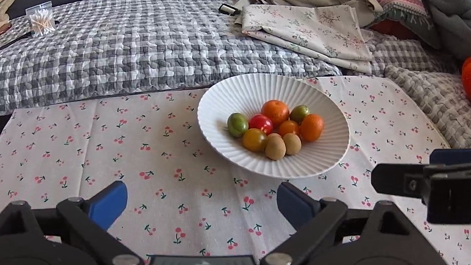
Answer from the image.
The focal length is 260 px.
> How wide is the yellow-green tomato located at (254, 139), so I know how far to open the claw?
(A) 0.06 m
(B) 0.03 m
(B) 0.03 m
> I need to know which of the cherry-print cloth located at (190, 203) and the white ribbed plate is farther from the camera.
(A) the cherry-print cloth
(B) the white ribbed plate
(B) the white ribbed plate
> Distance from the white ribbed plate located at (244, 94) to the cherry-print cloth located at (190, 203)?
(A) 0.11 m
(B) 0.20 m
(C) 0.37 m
(B) 0.20 m
